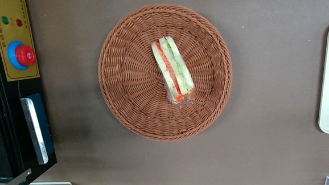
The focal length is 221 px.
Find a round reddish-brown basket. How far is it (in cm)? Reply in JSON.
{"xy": [125, 82], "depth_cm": 52.7}
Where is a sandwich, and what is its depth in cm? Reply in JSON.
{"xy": [174, 71], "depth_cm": 43.2}
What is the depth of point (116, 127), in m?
0.582
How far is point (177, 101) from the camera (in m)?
0.426
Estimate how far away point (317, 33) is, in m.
0.481
